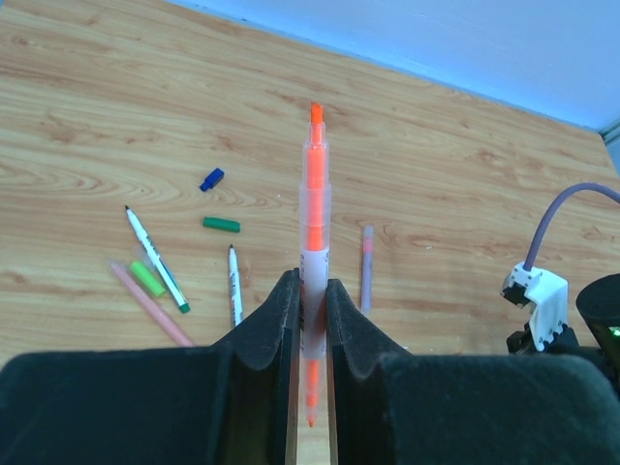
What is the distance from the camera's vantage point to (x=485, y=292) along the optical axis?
1.755ft

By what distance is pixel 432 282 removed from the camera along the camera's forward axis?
511 millimetres

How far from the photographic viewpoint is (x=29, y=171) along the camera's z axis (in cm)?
39.3

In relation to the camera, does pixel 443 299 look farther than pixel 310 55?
No

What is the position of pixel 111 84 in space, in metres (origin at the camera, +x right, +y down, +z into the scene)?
(-0.258, -0.191, 0.473)

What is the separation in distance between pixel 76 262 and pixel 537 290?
457 millimetres

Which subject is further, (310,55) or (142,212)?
(310,55)

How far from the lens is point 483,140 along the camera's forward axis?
0.688 m

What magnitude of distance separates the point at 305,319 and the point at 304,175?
2.03 inches

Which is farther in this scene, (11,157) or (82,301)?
(11,157)

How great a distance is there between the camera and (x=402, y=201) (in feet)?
1.817

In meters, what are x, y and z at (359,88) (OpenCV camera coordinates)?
(0.074, -0.247, 0.632)

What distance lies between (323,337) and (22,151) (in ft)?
1.410

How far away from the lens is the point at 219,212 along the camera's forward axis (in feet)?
1.469

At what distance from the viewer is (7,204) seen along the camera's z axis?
0.372 m

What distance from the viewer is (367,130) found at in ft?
1.951

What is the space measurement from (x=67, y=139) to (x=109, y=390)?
487 millimetres
